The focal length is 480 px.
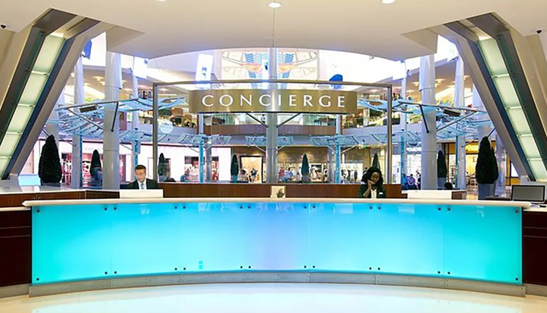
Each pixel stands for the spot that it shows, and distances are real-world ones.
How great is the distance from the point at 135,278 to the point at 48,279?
0.94m

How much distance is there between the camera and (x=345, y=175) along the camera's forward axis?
1136 cm

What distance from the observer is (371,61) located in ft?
95.5

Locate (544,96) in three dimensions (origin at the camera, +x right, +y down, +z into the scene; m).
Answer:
(5.67, -1.25, 10.02)

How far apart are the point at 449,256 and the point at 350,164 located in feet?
26.5

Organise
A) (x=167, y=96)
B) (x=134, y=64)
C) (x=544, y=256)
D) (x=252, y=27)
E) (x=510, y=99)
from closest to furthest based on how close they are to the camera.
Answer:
(x=544, y=256) < (x=252, y=27) < (x=510, y=99) < (x=167, y=96) < (x=134, y=64)

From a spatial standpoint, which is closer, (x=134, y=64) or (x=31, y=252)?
(x=31, y=252)

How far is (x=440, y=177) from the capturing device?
62.0 ft

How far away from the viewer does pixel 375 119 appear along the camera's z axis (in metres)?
19.4

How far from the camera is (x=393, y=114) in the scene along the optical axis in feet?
86.4

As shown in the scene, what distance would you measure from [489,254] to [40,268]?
16.9 ft

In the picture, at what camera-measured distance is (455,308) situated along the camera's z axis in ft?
16.3

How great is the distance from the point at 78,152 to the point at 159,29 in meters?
14.7

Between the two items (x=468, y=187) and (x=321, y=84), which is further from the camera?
(x=468, y=187)

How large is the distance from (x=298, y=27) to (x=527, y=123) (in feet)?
20.8

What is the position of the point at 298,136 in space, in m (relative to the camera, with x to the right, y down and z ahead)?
(0.59, -0.48, 11.38)

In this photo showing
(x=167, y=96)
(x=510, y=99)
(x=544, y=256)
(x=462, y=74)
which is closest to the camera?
(x=544, y=256)

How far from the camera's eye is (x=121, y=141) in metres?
25.9

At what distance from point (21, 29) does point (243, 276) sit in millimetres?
5491

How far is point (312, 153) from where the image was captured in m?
11.1

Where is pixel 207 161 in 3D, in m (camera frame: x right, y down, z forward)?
(-1.66, 0.12, 12.10)

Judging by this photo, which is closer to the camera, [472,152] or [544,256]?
[544,256]

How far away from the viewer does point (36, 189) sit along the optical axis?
10132 millimetres
